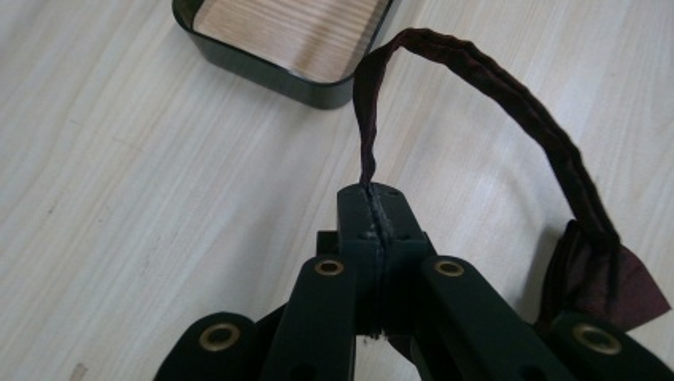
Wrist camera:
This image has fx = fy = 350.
the wooden tray at pixel [294, 37] behind the spot at [215, 323] (depth): 12.5 centimetres
distance camera to the spot at [544, 54]: 19.6 centimetres
depth of the spot at [358, 223]: 9.3 centimetres
